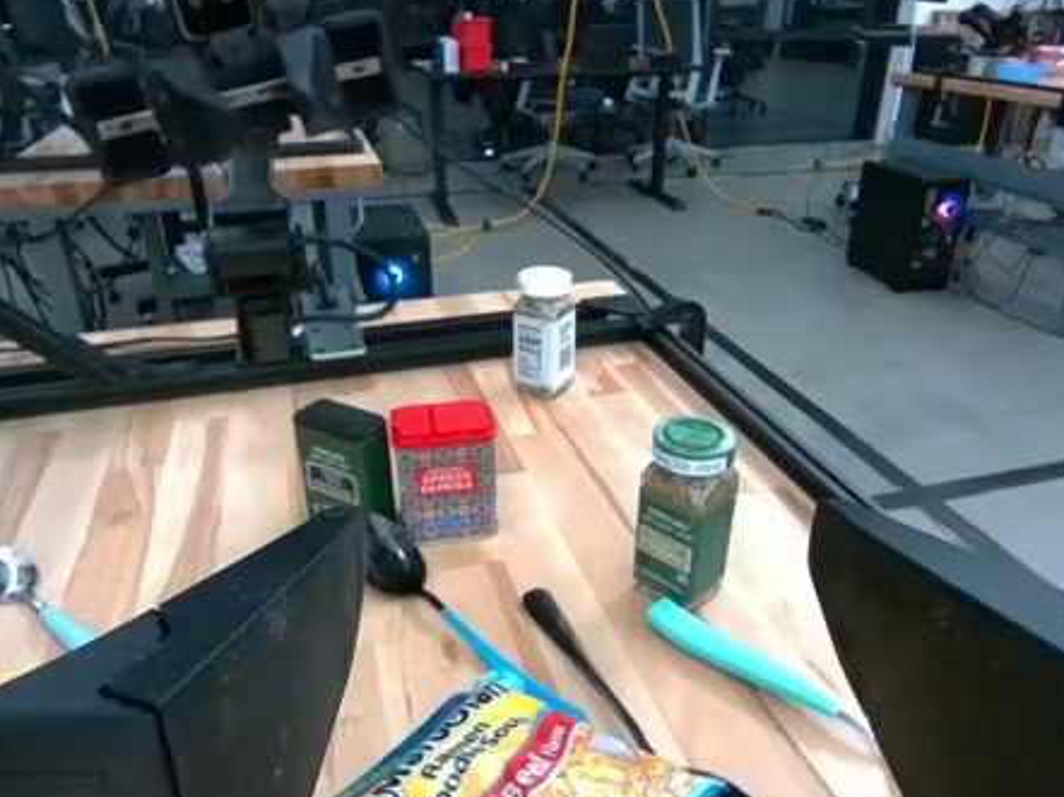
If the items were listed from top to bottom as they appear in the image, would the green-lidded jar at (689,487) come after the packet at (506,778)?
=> No
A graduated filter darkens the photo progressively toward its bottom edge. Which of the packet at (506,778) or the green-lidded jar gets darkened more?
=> The packet
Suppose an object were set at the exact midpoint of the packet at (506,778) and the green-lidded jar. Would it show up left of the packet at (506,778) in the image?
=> No
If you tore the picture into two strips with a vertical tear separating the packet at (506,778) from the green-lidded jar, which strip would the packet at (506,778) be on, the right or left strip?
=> Left
